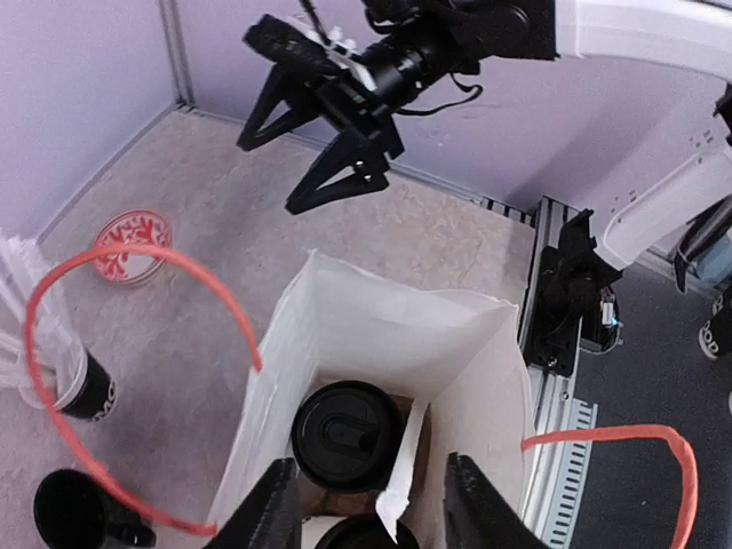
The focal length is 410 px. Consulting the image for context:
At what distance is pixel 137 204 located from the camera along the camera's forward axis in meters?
0.554

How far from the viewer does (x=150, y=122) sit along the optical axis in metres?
0.679

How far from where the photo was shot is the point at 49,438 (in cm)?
35.1

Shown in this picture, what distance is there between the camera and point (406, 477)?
21.3 centimetres

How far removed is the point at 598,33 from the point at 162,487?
22.21 inches

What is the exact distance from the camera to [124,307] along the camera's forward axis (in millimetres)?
459

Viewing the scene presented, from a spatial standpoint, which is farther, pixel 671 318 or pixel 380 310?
pixel 671 318

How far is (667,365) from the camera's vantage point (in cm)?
47.7

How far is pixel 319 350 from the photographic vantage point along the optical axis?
303 mm

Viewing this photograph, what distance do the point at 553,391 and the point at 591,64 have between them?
0.434 metres

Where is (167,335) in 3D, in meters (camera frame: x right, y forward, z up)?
(-0.242, 0.446, -0.073)

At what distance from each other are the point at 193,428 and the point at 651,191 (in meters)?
0.524

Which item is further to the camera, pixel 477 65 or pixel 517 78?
pixel 517 78

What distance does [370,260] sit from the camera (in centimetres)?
53.4

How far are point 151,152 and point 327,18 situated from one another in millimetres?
374

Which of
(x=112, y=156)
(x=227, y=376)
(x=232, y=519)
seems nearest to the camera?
(x=232, y=519)

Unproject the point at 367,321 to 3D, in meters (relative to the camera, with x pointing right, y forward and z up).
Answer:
(0.000, 0.247, -0.028)
